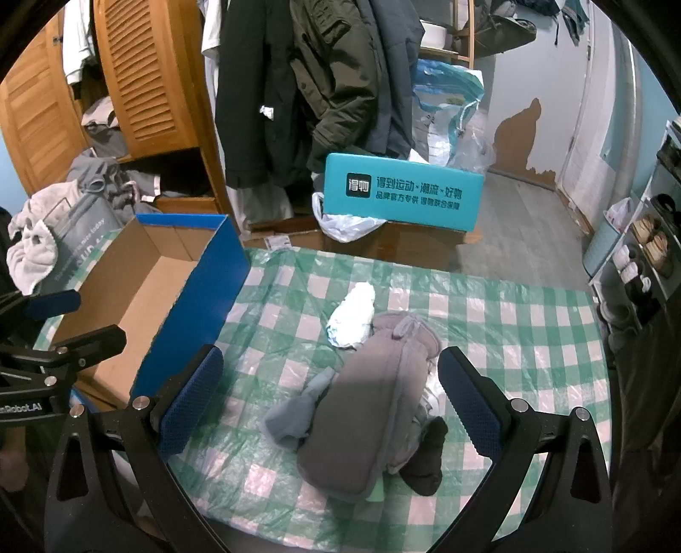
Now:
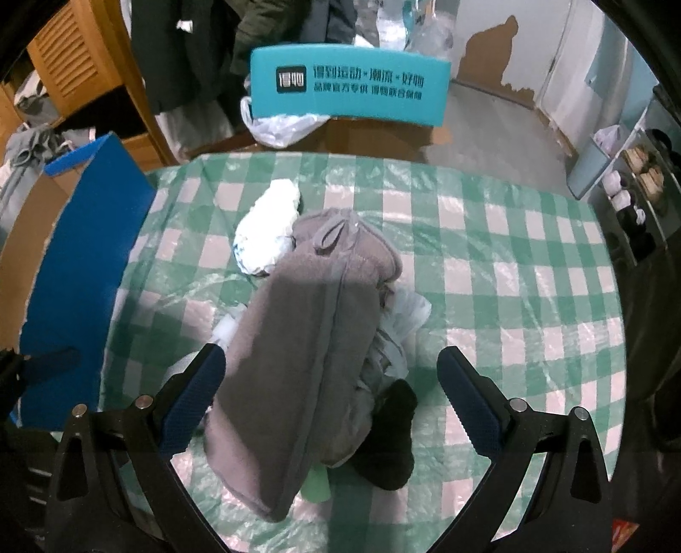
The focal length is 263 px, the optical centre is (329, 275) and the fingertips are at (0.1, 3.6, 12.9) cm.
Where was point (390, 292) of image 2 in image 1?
[433, 364]
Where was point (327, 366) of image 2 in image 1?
[399, 405]
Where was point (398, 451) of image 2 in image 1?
[432, 466]
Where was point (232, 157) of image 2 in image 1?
[320, 255]
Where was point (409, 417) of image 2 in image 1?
[442, 441]
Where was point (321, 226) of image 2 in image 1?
[398, 322]
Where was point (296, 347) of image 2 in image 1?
[378, 394]
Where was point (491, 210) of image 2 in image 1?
[505, 307]
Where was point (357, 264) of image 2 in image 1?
[417, 346]
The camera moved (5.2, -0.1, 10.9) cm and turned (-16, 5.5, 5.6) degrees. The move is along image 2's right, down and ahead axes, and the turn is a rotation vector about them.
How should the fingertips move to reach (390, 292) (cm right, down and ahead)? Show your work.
In image 1: (433, 364)
Lens distortion: too large to triangulate
Depth ≈ 18.8 cm
Right of the camera = (x - centre x) · depth / focal length = (390 - 329) · 18.8 / 263 = 4.4 cm
Down from the camera = (y - centre y) · depth / focal length = (292 - 275) · 18.8 / 263 = 1.2 cm
Offset = (right, down, depth) - fingertips = (4.4, 1.2, 18.8) - (0.1, 3.6, 12.9) = (4.3, -2.4, 5.9) cm
Would the fingertips close on that exact spot? no
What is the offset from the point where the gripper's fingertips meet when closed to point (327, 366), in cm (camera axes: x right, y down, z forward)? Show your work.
In image 1: (399, 405)
Lens distortion: too large to triangulate
Depth ≈ 13.8 cm
Right of the camera ≈ -0.1 cm
Down from the camera ≈ 5.0 cm
Offset = (right, down, depth) - fingertips = (-0.1, 5.0, 13.8) - (0.1, 3.6, 12.9) = (-0.2, 1.4, 0.9) cm
Would the fingertips close on that exact spot? maybe
